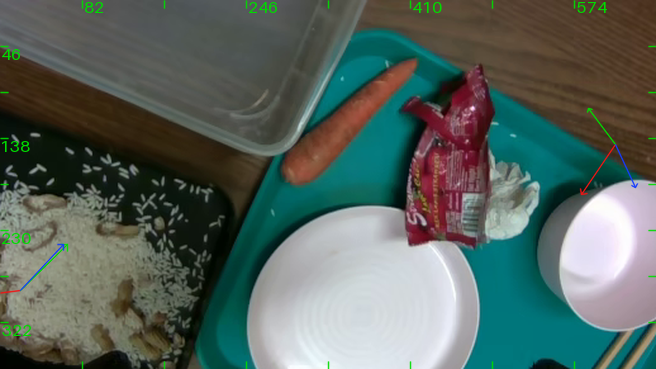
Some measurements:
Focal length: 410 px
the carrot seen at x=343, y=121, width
2.3 cm
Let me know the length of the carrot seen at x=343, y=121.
12.6 cm
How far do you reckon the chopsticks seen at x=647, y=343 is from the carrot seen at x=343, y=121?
35.5 cm
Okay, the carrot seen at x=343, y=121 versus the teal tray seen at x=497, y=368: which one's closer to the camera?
the carrot
